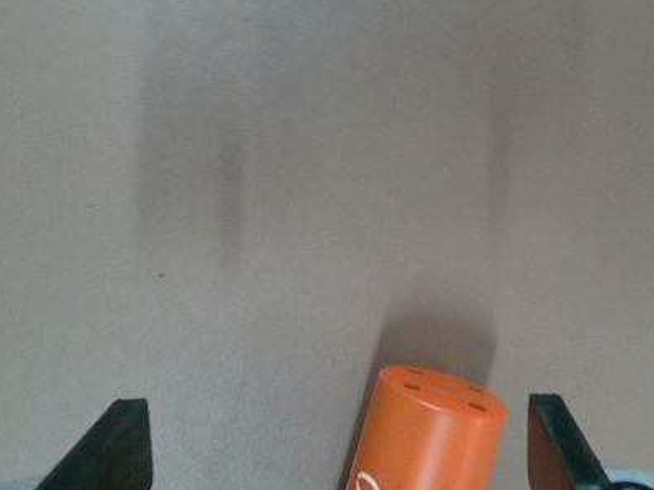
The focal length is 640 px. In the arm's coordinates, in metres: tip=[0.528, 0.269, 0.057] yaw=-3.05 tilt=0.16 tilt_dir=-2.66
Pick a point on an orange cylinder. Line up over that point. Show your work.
Orange cylinder: at (427, 451)
Spot straight below the gripper: (326, 337)
Offset right in the image: about 0.030 m
Offset up in the image: about -0.028 m
Image right, in the arm's axes = (cos(yaw), sin(yaw)) = (cos(-3.05), sin(-3.05)) = (-0.996, -0.091)
Image up, in the arm's axes = (-sin(yaw), cos(yaw)) = (0.091, -0.996)
Move = offset right * image right + offset up * image up = 0.030 * (-0.996, -0.091) + (-0.028) * (0.091, -0.996) = (-0.032, 0.025) m
Goal = tip + move = (0.528, 0.269) + (-0.032, 0.025) = (0.496, 0.294) m
Length of the move = sqrt((-0.032)^2 + 0.025^2) = 0.041 m
Lined up before the move (within 0.02 m)? 0.041 >= 0.02, so no
